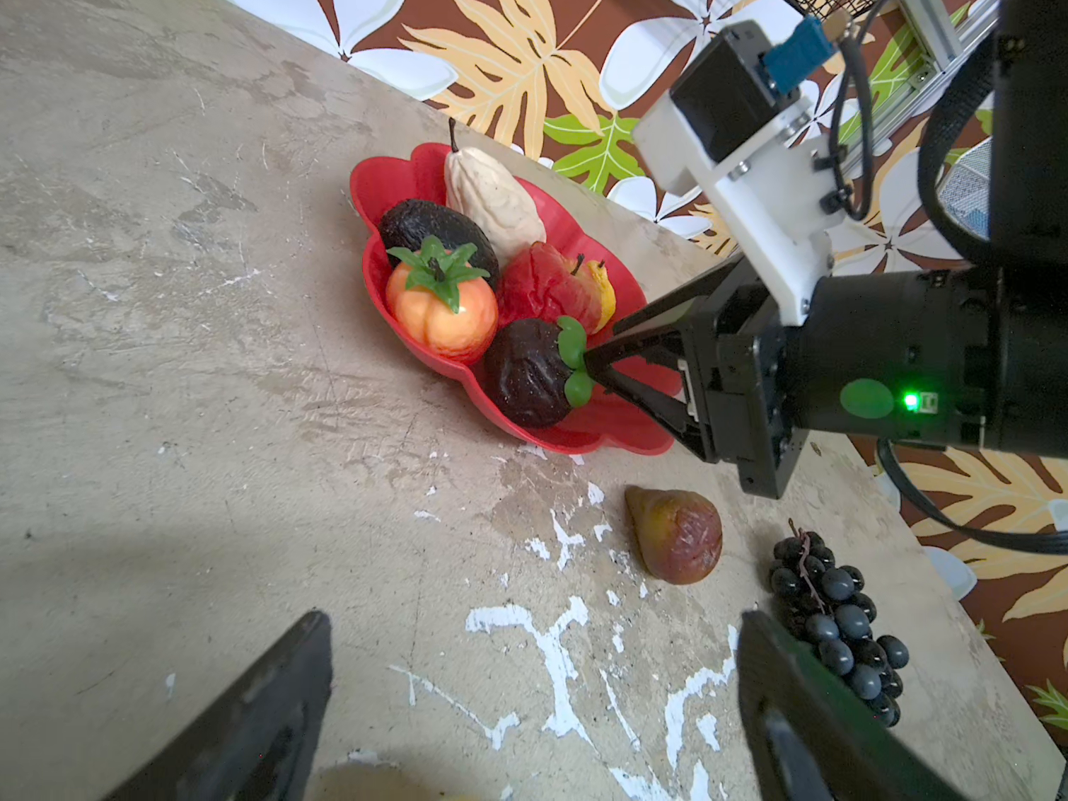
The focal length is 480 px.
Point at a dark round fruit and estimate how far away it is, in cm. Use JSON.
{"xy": [894, 646], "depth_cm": 30.9}
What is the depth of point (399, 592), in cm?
20.2
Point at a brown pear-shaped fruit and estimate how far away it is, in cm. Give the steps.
Location: (677, 522)
Endpoints: (636, 535), (721, 535)
Apparent size = 721 - 636 = 85 px
Real size ~ 4.9 cm
Distance = focal length * real size / apparent size = 480 * 4.9 / 85 = 27.7 cm
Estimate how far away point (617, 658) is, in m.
0.245
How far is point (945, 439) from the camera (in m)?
0.155
